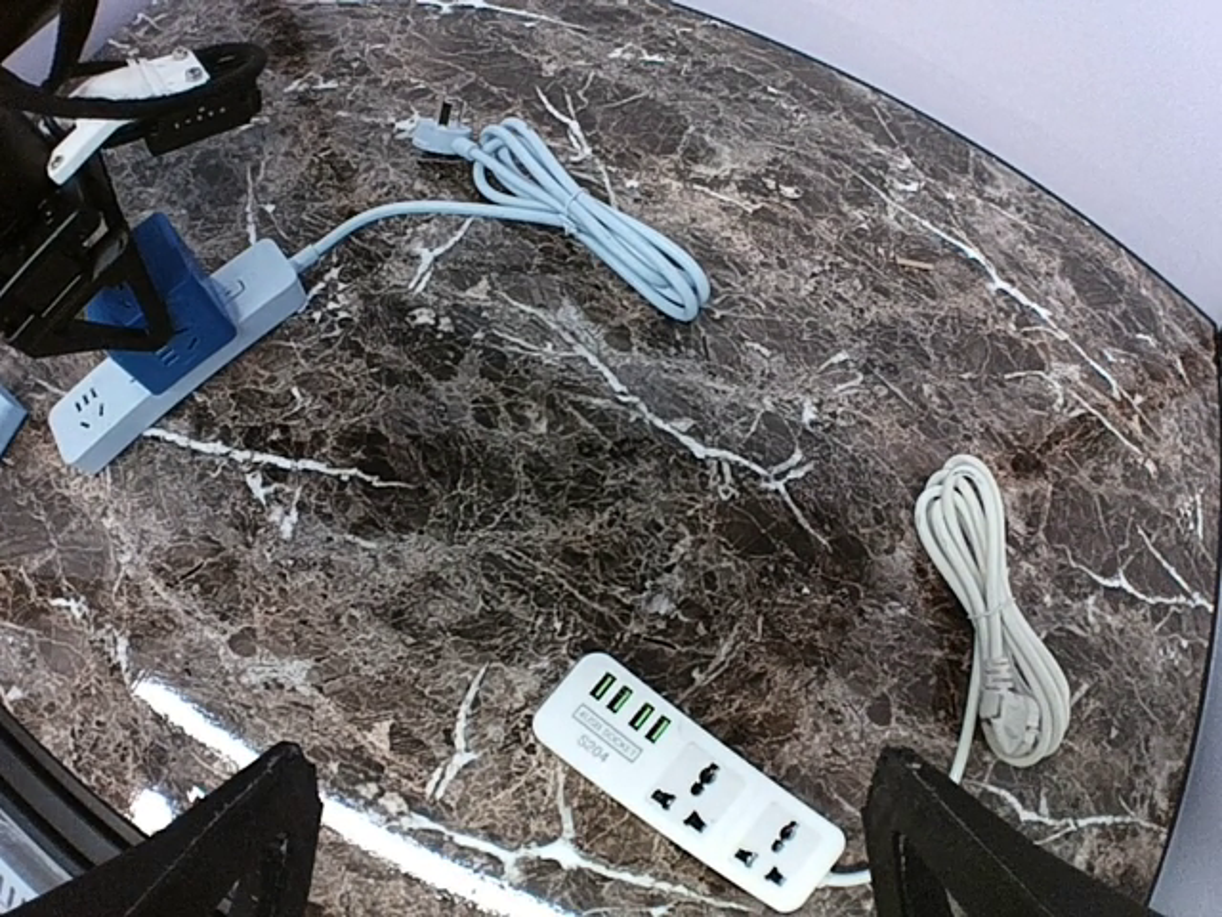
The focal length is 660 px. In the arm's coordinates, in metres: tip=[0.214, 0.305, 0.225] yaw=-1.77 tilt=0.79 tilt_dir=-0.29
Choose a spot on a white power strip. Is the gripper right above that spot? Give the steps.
White power strip: at (613, 726)
Going straight down, the gripper lands at: (556, 721)
Error right in the picture ≈ 0.025 m
Error up in the picture ≈ -0.002 m
Picture right, in the arm's axes = (cos(yaw), sin(yaw)) = (cos(-1.77), sin(-1.77)) = (-0.198, -0.980)
Picture up, in the arm's axes = (-sin(yaw), cos(yaw)) = (0.980, -0.198)
Move = error right × picture right + error up × picture up = 0.025 × (-0.198, -0.980) + (-0.002) × (0.980, -0.198) = (-0.007, -0.024) m
Target = tip + move = (0.214, 0.305) + (-0.007, -0.024) = (0.207, 0.281) m
Length of the move = √((-0.007)² + (-0.024)²) = 0.025 m
Lined up (within 0.02 m)? 0.025 ≥ 0.02, so no
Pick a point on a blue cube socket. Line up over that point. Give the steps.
Blue cube socket: at (193, 297)
Going straight down, the gripper lands at: (556, 721)
Error right in the picture ≈ -0.181 m
Error up in the picture ≈ 0.181 m
Picture right, in the arm's axes = (cos(yaw), sin(yaw)) = (cos(-1.77), sin(-1.77)) = (-0.198, -0.980)
Picture up, in the arm's axes = (-sin(yaw), cos(yaw)) = (0.980, -0.198)
Move = error right × picture right + error up × picture up = -0.181 × (-0.198, -0.980) + 0.181 × (0.980, -0.198) = (0.213, 0.142) m
Target = tip + move = (0.214, 0.305) + (0.213, 0.142) = (0.427, 0.447) m
Length of the move = √(0.213² + 0.142²) = 0.256 m
Lined up already (within 0.02 m)? 0.256 ≥ 0.02, so no
